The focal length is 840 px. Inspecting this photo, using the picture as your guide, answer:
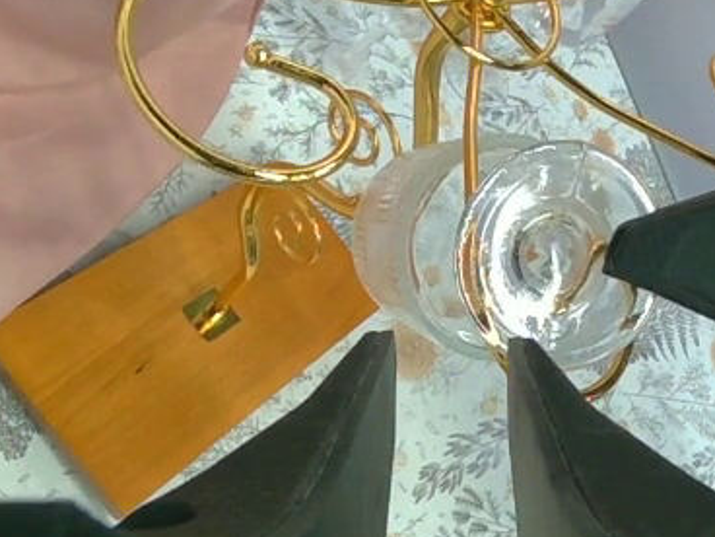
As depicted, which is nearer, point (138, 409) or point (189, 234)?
point (138, 409)

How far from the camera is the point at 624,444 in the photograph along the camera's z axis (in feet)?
0.30

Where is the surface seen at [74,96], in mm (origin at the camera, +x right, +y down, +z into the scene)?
(-154, -96, 483)

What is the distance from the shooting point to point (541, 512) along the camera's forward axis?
91 mm

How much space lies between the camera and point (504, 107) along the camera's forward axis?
723 mm

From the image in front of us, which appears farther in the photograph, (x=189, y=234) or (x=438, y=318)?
(x=189, y=234)

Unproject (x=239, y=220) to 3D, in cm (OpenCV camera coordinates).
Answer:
(-7.1, -3.0, 53.7)

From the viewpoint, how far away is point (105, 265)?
486 millimetres

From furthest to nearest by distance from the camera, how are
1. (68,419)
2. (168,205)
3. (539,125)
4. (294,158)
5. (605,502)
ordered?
(539,125), (294,158), (168,205), (68,419), (605,502)

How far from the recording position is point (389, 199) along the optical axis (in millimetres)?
238

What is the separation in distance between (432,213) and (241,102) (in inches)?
15.38

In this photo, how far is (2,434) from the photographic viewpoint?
0.46 meters

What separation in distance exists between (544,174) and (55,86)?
0.35 metres

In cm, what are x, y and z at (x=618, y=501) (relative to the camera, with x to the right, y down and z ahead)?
(2.4, 2.1, 7.5)

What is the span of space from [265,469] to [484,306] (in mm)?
120

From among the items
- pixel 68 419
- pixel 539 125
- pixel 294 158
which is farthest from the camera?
pixel 539 125

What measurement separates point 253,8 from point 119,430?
0.833 ft

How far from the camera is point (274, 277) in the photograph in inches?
21.18

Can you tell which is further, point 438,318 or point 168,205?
point 168,205

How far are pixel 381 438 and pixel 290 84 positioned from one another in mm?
518

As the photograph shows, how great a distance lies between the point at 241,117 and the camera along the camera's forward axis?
585mm

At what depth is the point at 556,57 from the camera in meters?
0.78

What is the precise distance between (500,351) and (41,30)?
336 mm
